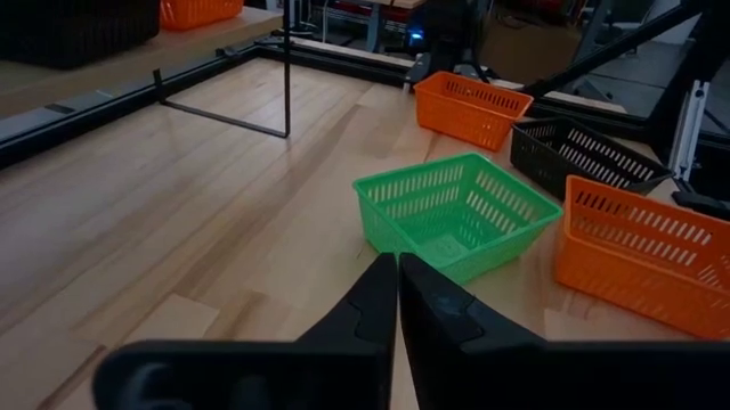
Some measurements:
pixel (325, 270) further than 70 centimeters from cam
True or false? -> false
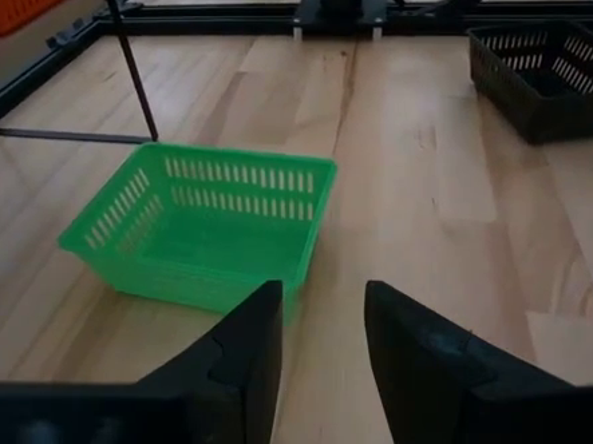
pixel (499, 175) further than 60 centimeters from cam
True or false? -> false
